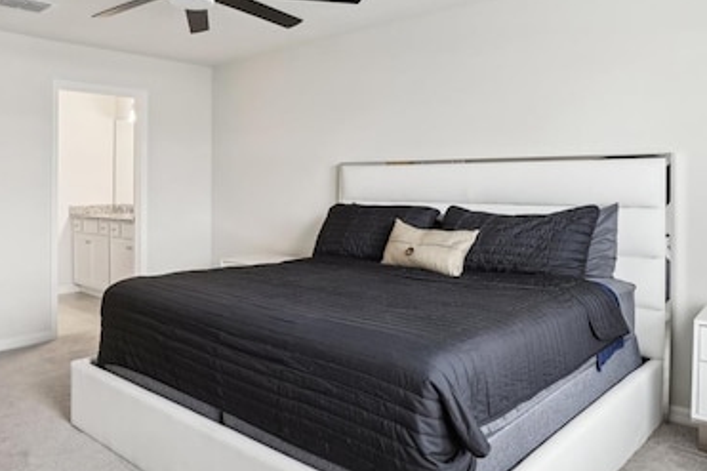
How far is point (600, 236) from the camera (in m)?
3.117
